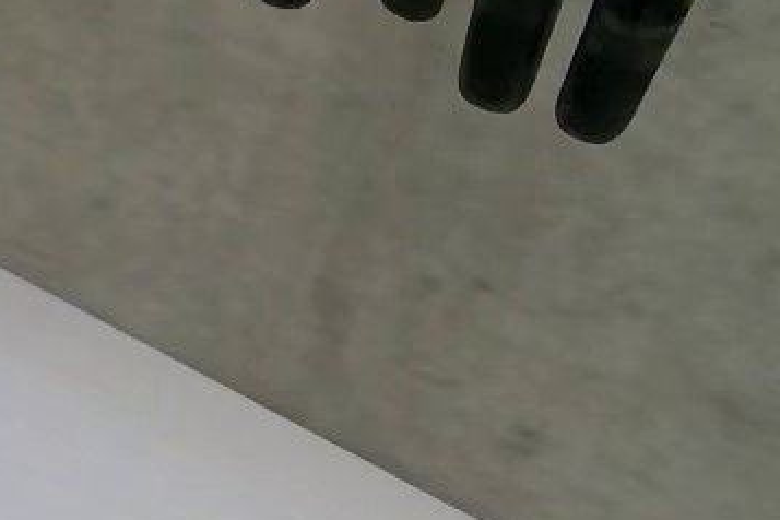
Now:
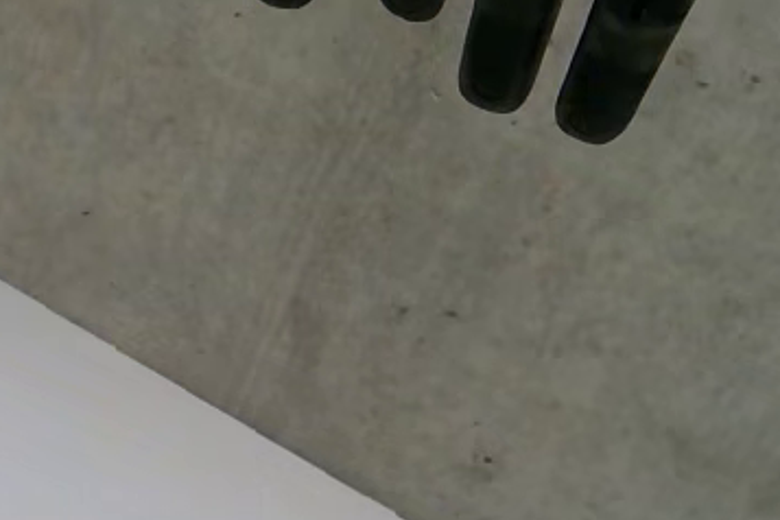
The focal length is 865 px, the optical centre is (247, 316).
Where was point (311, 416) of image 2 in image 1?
[338, 398]
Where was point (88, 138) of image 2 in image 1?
[100, 126]
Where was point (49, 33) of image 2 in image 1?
[57, 23]
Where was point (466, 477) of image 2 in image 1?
[503, 453]
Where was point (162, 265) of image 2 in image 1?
[179, 251]
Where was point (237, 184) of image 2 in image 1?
[253, 163]
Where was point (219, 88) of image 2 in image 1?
[232, 67]
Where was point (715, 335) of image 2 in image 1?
[760, 290]
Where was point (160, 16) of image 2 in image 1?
out of view
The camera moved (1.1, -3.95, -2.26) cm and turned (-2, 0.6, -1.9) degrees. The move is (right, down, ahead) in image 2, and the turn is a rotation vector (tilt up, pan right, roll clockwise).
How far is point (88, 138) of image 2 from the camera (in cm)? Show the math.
Match in image 1: (100, 126)
Lens distortion: small
With the camera's turn undone = (100, 126) rotated by (2, -0.6, 1.9) degrees = (96, 89)
Shift in y = 89 - 138 = -49 px
Pixels from centre = 89 - 316 = -227 px
Depth = (focal length * move down - pixels from centre * move ahead) / shift = (865 * (-3.95) - (-227) * (-2.26)) / (-49) = (-3416.75 - 513.02) / (-49) = -3929.77 / (-49) = 80.2 cm
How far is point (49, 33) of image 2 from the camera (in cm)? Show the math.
Match in image 1: (57, 23)
Lens distortion: small
With the camera's turn undone = (57, 23) rotated by (2, -0.6, 1.9) degrees = (55, -18)
Shift in y = -18 - 33 = -51 px
Pixels from centre = -18 - 316 = -334 px
Depth = (focal length * move down - pixels from centre * move ahead) / shift = (865 * (-3.95) - (-334) * (-2.26)) / (-51) = (-3416.75 - 754.84) / (-51) = -4171.59 / (-51) = 81.8 cm
